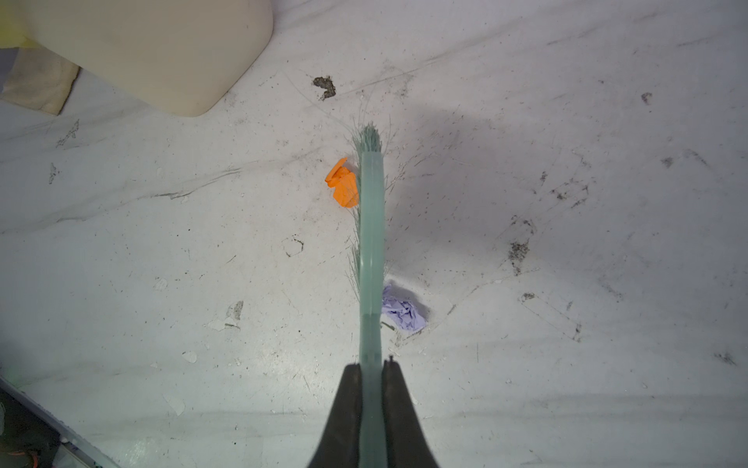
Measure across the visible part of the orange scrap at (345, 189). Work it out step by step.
Real span ≈ 4.3 cm
Edges: (334, 166), (354, 206)
Span in pixels = √((354 - 334)² + (206 - 166)²) = 45 px
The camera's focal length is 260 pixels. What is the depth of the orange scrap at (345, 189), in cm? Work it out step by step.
Depth = focal length · real span / span in pixels = 260 · 4.3 / 45 = 24.8 cm
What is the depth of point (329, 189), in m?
0.276
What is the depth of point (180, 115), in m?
0.310
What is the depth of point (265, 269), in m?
0.277
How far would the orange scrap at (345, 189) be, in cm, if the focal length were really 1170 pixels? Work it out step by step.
Depth = focal length · real span / span in pixels = 1170 · 4.3 / 45 = 111.8 cm
